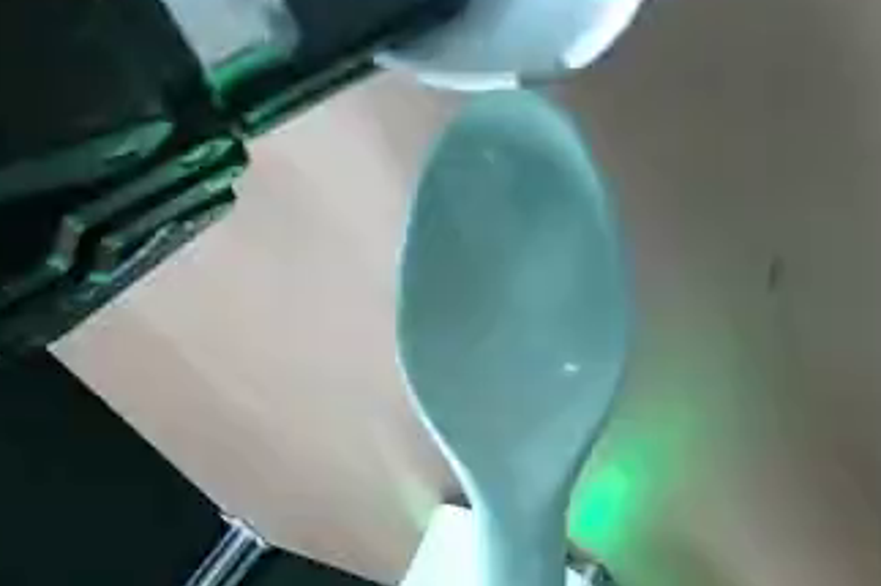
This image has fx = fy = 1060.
**Question:** how long the rounded scoop @ (516, 273) is?
**Answer:** about 5.8 cm

**Question:** I want to know how far the rounded scoop @ (516, 273) is from the camera.
**Answer:** about 15.0 cm

**Question:** Ignore everything else; how wide is the rounded scoop @ (516, 273)?
**Answer:** about 3.2 cm

